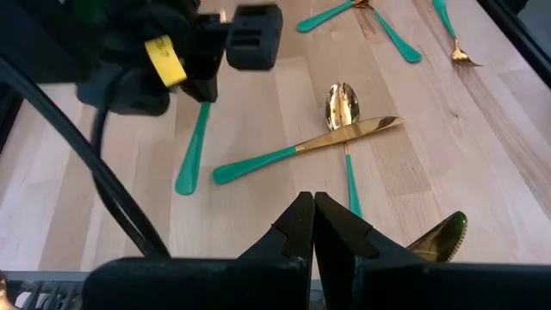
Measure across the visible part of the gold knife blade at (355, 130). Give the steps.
Physical span ≈ 13.1 cm
Edge pixels: (295, 149), (399, 117)
Span in the image = √((399 − 295)² + (149 − 117)²) = 109 px
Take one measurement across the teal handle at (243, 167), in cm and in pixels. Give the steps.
Physical span ≈ 10.1 cm
Edge pixels: (213, 178), (296, 150)
Span in the image = √((296 − 213)² + (178 − 150)²) = 88 px
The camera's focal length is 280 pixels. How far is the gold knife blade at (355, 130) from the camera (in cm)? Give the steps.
Distance from the camera = focal length × physical span / span in the image = 280 × 13.1 / 109 = 33.7 cm
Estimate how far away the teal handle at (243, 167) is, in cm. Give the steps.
Distance from the camera = focal length × physical span / span in the image = 280 × 10.1 / 88 = 32.1 cm
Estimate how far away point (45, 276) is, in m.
0.16
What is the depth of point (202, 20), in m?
0.22
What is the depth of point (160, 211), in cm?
31.2
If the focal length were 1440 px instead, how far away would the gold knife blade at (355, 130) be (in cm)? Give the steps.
Distance from the camera = focal length × physical span / span in the image = 1440 × 13.1 / 109 = 173.1 cm
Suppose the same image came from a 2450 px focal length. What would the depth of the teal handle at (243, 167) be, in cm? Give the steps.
Distance from the camera = focal length × physical span / span in the image = 2450 × 10.1 / 88 = 281.2 cm
